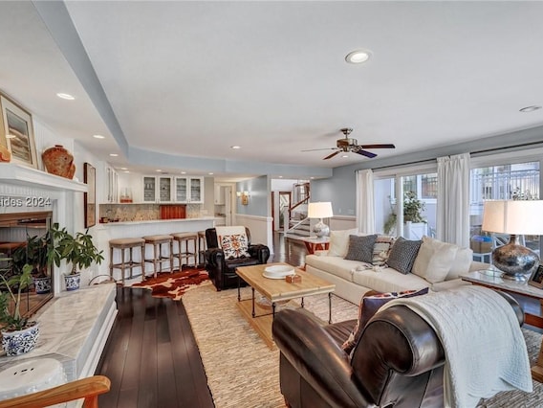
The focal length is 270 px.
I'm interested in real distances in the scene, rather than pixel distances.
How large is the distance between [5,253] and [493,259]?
4.15m

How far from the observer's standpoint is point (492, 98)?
2.71 meters

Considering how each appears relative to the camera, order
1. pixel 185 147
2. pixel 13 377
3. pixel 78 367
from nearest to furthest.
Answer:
pixel 13 377 < pixel 78 367 < pixel 185 147

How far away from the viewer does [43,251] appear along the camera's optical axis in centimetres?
267

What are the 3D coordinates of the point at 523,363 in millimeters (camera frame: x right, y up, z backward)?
(1139, -719, -1184)

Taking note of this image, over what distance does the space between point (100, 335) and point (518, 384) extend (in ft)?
10.6

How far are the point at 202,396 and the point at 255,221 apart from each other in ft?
20.9

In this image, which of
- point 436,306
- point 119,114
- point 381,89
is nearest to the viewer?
point 436,306

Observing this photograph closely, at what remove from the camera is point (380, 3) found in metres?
1.42

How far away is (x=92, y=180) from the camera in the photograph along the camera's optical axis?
163 inches

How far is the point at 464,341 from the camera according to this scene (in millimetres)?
1049

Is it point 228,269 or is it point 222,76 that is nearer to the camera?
point 222,76

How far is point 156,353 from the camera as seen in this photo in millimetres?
2630

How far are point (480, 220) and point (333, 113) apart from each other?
353 centimetres

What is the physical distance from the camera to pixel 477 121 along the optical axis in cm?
350

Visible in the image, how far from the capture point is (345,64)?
2.07 metres

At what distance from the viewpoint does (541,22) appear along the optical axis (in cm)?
156

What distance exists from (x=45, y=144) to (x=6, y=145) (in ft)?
2.88

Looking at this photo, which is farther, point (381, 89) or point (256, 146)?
point (256, 146)

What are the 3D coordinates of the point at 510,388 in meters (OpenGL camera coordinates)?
(1.08, -0.83, -1.19)

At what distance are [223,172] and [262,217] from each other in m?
1.91

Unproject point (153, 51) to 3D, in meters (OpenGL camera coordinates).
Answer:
(-0.80, 1.05, -1.90)

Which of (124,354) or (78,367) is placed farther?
(124,354)
